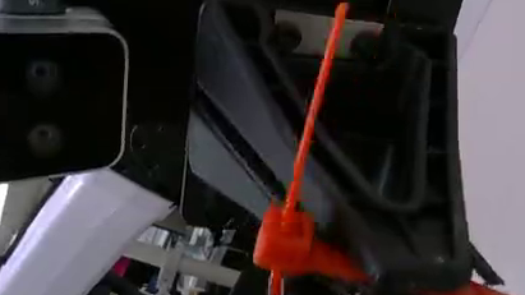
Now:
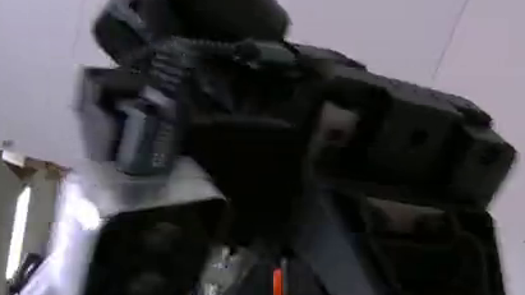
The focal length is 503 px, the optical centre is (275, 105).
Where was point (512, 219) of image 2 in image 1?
[524, 237]
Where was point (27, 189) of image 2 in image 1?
hidden
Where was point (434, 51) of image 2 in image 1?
hidden
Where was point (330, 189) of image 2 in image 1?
moved
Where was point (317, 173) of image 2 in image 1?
moved
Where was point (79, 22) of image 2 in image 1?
out of view
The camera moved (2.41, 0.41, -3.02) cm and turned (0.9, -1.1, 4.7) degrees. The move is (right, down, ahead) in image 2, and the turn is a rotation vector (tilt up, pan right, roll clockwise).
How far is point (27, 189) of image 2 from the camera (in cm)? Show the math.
In image 1: hidden, so can't triangulate
Depth by eye ≈ 379.7 cm
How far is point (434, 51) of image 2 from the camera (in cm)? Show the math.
In image 1: hidden, so can't triangulate
Depth by eye ≈ 85.2 cm
